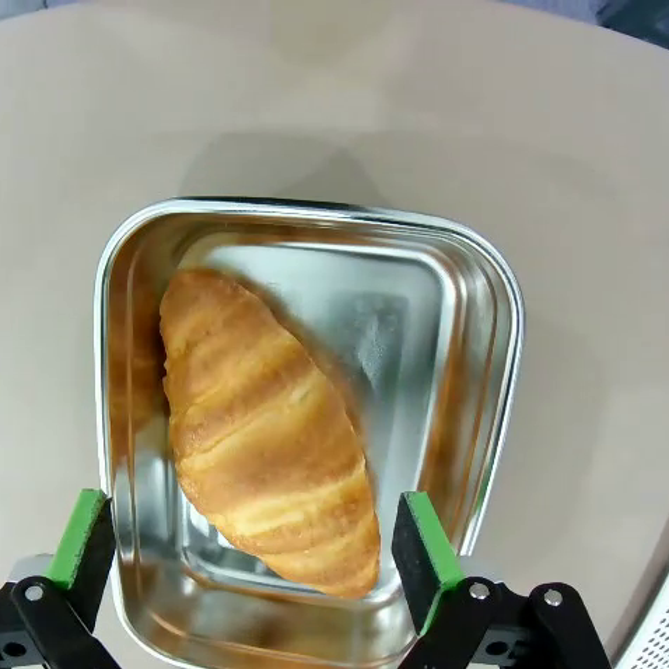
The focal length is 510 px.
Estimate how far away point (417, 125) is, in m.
0.165
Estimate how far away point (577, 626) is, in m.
0.069
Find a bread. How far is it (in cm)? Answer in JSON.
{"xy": [268, 426], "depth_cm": 16.3}
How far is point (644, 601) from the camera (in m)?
0.193
